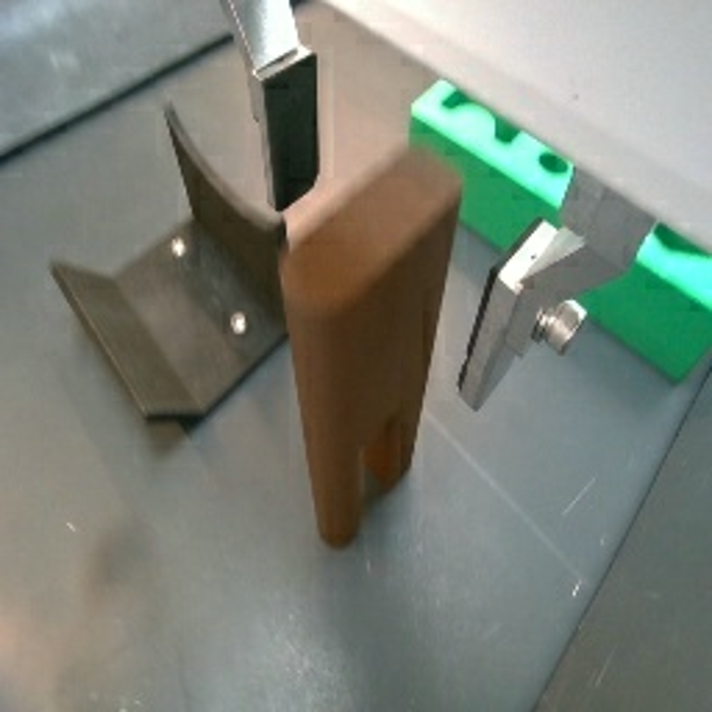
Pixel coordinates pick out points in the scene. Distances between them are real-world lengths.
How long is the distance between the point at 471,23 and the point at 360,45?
1.473ft

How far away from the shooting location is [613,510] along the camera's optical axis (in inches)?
9.57

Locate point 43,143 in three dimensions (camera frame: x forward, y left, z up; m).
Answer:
(0.396, 0.280, 0.149)

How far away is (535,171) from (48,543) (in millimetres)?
345

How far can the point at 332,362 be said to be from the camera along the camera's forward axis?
128 mm

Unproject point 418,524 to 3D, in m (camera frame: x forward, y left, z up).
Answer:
(0.241, -0.039, -0.069)

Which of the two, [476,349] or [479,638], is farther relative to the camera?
[479,638]

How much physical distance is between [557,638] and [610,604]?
1.10 inches

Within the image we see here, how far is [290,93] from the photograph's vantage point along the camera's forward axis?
5.57 inches

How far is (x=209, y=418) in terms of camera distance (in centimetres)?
27.0

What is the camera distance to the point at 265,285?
29.0 centimetres

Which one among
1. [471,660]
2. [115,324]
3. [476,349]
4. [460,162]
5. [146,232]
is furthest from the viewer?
[146,232]

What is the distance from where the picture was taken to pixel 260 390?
279 millimetres

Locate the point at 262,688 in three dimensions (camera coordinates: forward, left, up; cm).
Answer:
(20.6, 4.0, -11.8)

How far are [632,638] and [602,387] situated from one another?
0.404 ft

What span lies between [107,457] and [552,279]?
25.6 cm

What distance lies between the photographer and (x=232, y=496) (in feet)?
0.814

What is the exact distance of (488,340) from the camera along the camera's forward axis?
0.114 meters

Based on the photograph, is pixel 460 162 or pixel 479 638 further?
pixel 460 162

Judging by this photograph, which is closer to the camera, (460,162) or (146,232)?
(460,162)

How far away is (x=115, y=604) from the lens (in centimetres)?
22.2

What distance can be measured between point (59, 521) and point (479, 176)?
0.314 metres

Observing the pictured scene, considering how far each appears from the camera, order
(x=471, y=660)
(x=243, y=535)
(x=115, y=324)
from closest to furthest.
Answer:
1. (x=471, y=660)
2. (x=243, y=535)
3. (x=115, y=324)
